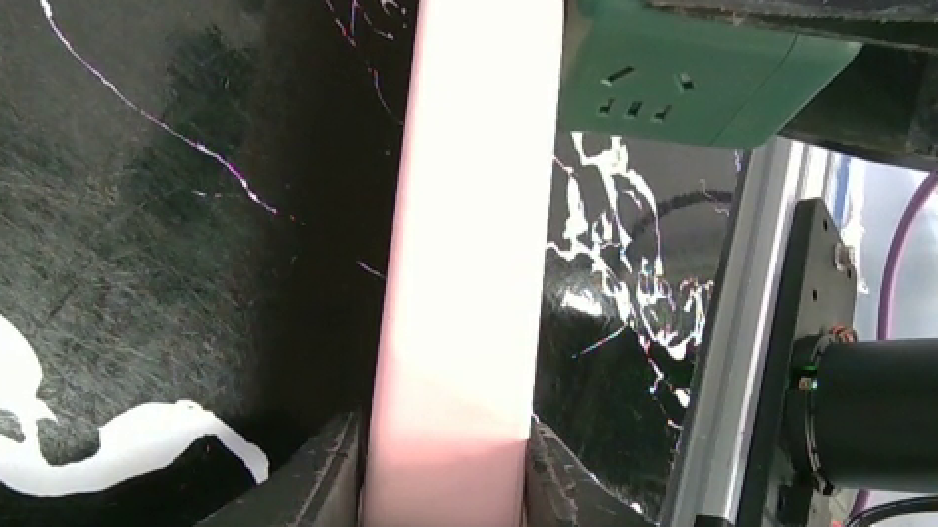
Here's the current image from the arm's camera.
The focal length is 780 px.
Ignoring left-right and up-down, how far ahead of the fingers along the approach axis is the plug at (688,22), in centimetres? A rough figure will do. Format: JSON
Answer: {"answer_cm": 6}
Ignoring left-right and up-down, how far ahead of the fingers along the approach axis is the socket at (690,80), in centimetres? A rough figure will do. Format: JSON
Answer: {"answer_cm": 6}
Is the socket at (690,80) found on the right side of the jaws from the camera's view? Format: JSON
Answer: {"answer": true}
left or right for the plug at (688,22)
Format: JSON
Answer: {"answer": "right"}
